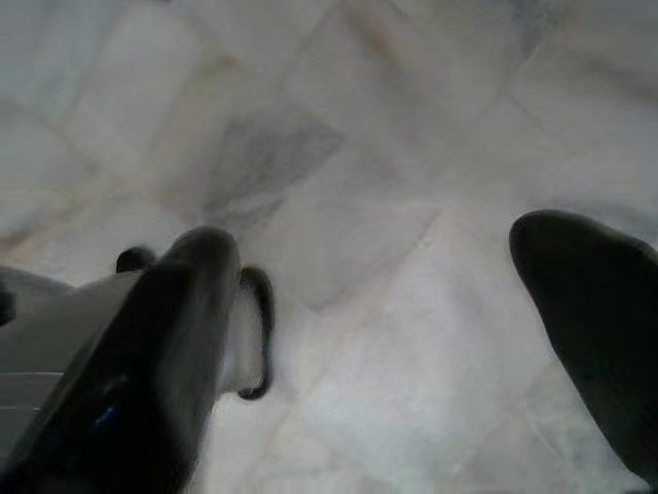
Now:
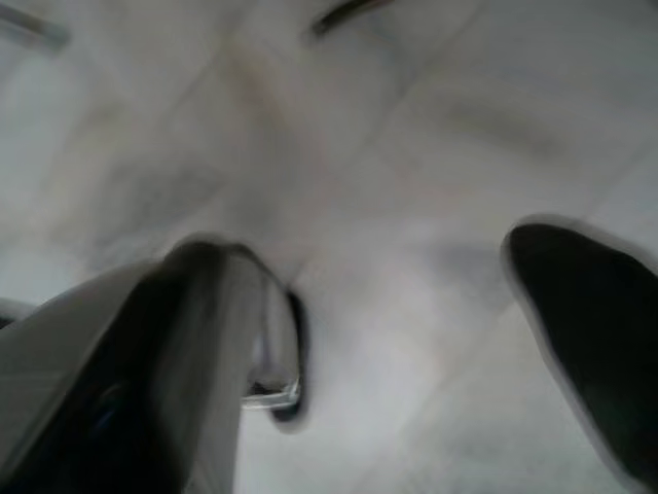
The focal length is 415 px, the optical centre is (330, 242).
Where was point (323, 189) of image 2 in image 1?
[453, 146]
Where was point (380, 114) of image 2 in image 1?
[509, 72]
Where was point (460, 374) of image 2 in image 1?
hidden
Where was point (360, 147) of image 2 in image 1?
[489, 104]
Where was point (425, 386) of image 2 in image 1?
hidden
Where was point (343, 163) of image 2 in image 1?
[473, 119]
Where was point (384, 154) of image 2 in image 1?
[513, 111]
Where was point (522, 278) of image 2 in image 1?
on the gripper
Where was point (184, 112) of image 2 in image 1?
[303, 68]
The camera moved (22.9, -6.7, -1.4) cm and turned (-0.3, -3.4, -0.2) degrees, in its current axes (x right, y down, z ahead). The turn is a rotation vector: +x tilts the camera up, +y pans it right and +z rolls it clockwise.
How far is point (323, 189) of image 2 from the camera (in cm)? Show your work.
Match in image 1: (453, 146)
Lens distortion: small
Corrected for the turn = (453, 146) rotated by (0.3, 3.4, 0.2) degrees = (481, 142)
Shift in x = 481 - 323 = 158 px
Pixels from centre = 481 - 330 = 151 px
Depth = (focal length * move right - pixels from centre * move ahead) / shift = (415 * 22.9 - 151 * (-1.4)) / 158 = (9503.5 - (-211.4)) / 158 = 9714.9 / 158 = 61.5 cm
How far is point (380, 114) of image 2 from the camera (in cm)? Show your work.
Match in image 1: (509, 72)
Lens distortion: small
Corrected for the turn = (509, 72) rotated by (0.3, 3.4, 0.2) degrees = (540, 65)
Shift in x = 540 - 380 = 160 px
Pixels from centre = 540 - 330 = 210 px
Depth = (focal length * move right - pixels from centre * move ahead) / shift = (415 * 22.9 - 210 * (-1.4)) / 160 = (9503.5 - (-294)) / 160 = 9797.5 / 160 = 61.2 cm
